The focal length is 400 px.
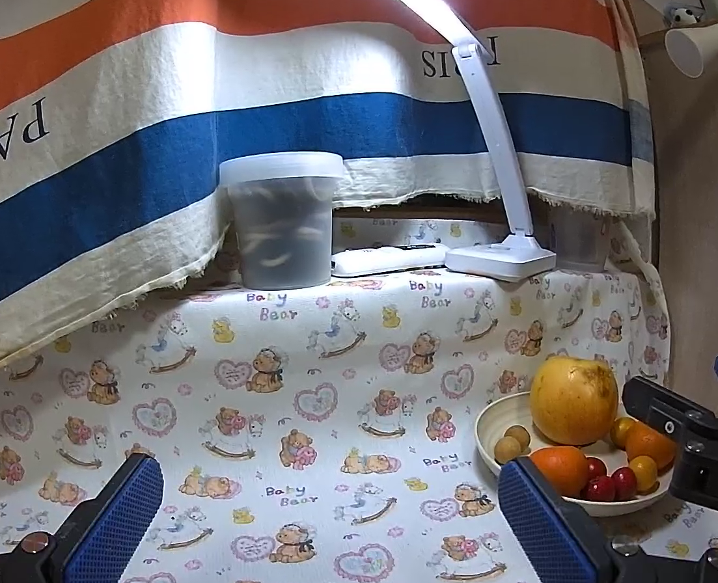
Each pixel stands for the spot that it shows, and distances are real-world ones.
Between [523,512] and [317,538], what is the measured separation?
187 millimetres

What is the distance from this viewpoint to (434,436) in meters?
0.34

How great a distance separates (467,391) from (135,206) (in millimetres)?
316

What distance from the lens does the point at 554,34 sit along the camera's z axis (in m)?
0.31

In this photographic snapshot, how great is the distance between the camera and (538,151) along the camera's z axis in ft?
1.19

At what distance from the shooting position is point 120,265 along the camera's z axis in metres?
0.23

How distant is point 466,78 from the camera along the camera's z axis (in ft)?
1.08

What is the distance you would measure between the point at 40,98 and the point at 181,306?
19.8 cm

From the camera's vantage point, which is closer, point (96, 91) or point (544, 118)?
point (96, 91)

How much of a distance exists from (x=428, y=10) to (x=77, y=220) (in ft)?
1.02

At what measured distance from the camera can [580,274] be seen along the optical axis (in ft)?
1.33

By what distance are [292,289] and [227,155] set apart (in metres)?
0.13

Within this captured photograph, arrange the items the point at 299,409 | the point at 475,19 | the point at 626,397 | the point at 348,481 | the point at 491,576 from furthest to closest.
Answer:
the point at 475,19, the point at 299,409, the point at 348,481, the point at 491,576, the point at 626,397

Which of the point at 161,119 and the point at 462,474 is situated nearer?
the point at 161,119

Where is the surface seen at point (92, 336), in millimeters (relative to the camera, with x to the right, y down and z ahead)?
(-198, 29, 248)

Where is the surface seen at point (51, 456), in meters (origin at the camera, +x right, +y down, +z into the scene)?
(-0.253, 0.129, 0.236)

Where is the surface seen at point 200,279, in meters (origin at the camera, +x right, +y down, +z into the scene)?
(-0.140, -0.013, 0.335)

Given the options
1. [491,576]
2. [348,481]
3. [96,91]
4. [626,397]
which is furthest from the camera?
[348,481]

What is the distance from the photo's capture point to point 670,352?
1.336 ft

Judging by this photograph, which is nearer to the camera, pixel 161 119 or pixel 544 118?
pixel 161 119

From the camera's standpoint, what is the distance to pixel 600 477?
0.730 ft

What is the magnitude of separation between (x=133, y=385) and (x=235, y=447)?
96 millimetres

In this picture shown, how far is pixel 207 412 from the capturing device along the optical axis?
28.5cm
